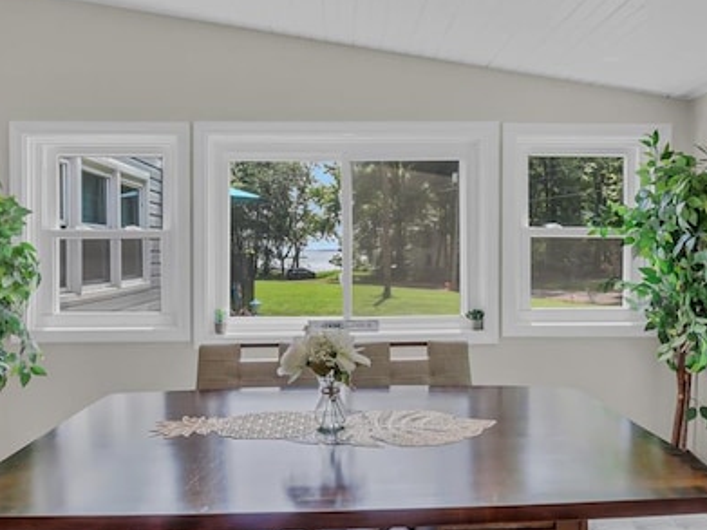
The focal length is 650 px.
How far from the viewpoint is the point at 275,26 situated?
10.8ft

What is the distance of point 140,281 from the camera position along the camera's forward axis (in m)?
3.64

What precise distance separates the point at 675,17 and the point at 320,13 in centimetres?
149

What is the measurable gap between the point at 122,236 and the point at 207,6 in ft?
4.22

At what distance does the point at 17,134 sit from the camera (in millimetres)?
3417

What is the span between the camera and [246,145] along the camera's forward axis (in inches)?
143

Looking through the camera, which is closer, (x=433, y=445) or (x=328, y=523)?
(x=328, y=523)

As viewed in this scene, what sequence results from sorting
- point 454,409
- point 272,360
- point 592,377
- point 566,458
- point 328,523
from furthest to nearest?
point 592,377 → point 272,360 → point 454,409 → point 566,458 → point 328,523

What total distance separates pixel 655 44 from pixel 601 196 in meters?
1.08

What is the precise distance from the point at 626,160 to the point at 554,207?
1.58 feet

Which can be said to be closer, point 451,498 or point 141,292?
point 451,498

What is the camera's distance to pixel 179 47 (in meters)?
3.44

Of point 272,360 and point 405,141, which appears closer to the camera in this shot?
point 272,360

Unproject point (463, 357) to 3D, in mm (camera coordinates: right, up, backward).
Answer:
(484, -404, -2836)

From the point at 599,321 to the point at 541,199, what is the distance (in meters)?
0.75

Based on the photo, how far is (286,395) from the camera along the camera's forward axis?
8.31 ft

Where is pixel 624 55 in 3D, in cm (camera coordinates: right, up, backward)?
(122, 94, -292)

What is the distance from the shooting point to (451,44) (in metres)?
3.16

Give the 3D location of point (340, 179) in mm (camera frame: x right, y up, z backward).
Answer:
(-68, 475, -3674)

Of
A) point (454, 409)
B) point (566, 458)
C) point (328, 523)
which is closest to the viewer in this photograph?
point (328, 523)

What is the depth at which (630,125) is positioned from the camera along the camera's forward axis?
3475 millimetres

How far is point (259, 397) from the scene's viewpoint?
2506mm

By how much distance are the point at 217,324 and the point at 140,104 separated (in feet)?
4.02
